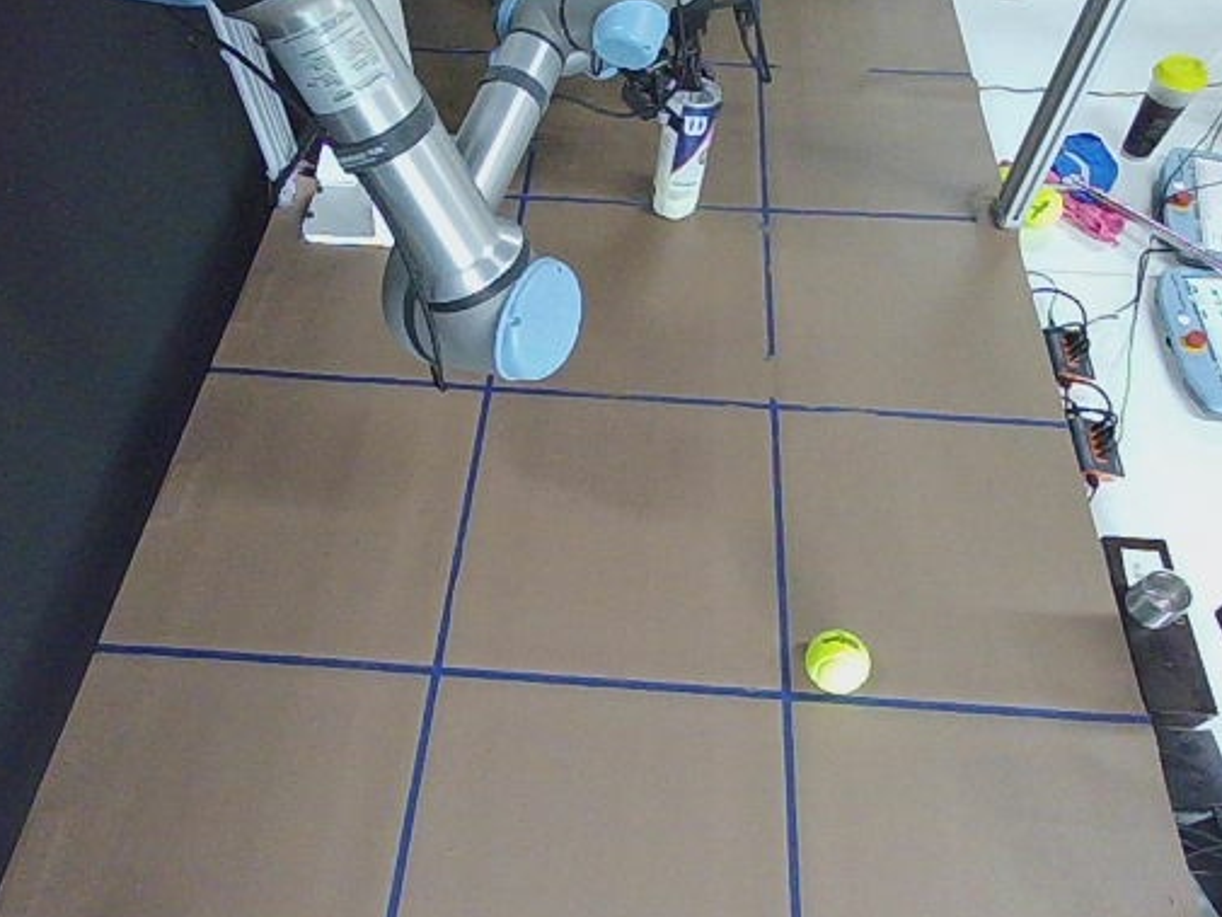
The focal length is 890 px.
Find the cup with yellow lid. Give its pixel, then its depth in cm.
(1174, 78), 155.9 cm
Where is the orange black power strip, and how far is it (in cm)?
(1097, 446), 128.0 cm
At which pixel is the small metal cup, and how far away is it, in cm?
(1155, 598), 108.5 cm
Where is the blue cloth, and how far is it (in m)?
(1085, 156), 1.692 m
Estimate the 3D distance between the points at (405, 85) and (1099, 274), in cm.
129.4
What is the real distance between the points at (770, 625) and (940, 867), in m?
0.30
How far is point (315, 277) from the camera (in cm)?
138.4
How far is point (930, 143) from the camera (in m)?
1.57
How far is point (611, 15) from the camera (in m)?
0.96
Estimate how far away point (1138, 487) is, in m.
1.29
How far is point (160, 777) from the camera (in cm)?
95.7
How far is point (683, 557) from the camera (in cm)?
110.5
